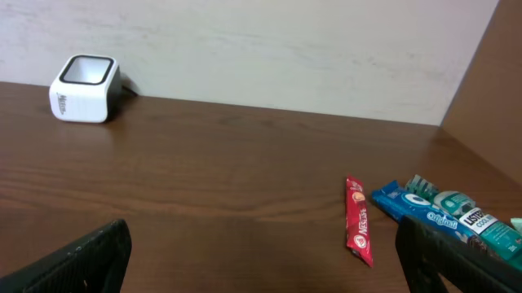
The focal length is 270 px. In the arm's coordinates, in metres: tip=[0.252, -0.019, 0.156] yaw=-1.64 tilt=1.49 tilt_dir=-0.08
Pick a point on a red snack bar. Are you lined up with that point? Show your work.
Red snack bar: pixel (357, 232)
Going straight down, the gripper lands: below the picture
Gap right in the picture ≈ 0.137 m
Gap up in the picture ≈ 0.161 m
Picture right, in the arm's axes = (cos(yaw), sin(yaw)) = (cos(-1.64), sin(-1.64)) = (-0.069, -0.998)
Picture up, in the arm's axes = (-sin(yaw), cos(yaw)) = (0.998, -0.069)
Move = gap right × picture right + gap up × picture up = 0.137 × (-0.069, -0.998) + 0.161 × (0.998, -0.069) = (0.151, -0.148) m
Target = tip + move = (0.252, -0.019) + (0.151, -0.148) = (0.403, -0.167) m
Length of the move = √(0.151² + (-0.148)²) = 0.211 m
Lined up (within 0.02 m)? 0.211 ≥ 0.02, so no
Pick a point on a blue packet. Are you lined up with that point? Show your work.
Blue packet: pixel (401, 203)
Going straight down, the gripper lands: below the picture
Gap right in the picture ≈ 0.206 m
Gap up in the picture ≈ 0.203 m
Picture right, in the arm's axes = (cos(yaw), sin(yaw)) = (cos(-1.64), sin(-1.64)) = (-0.069, -0.998)
Picture up, in the arm's axes = (-sin(yaw), cos(yaw)) = (0.998, -0.069)
Move = gap right × picture right + gap up × picture up = 0.206 × (-0.069, -0.998) + 0.203 × (0.998, -0.069) = (0.188, -0.220) m
Target = tip + move = (0.252, -0.019) + (0.188, -0.220) = (0.440, -0.239) m
Length of the move = √(0.188² + (-0.220)²) = 0.289 m
Lined up (within 0.02 m)? 0.289 ≥ 0.02, so no
